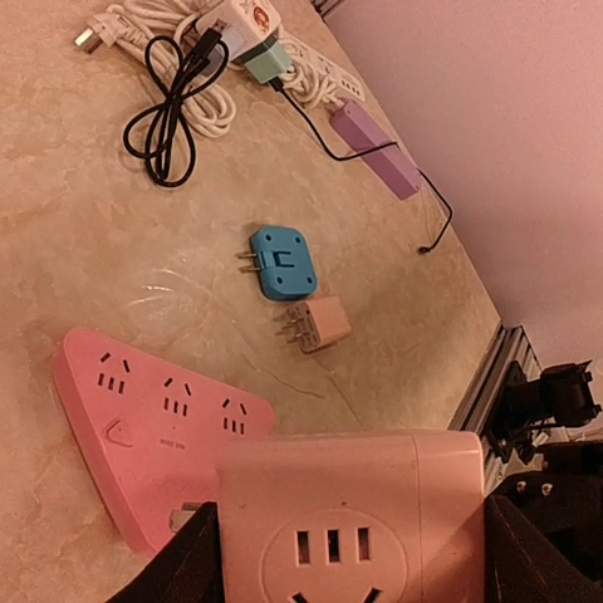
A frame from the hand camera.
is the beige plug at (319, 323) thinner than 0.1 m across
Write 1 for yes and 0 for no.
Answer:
1
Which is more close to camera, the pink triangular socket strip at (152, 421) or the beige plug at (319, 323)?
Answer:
The pink triangular socket strip
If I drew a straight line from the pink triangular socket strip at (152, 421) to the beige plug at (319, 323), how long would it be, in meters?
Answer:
Approximately 0.175 m
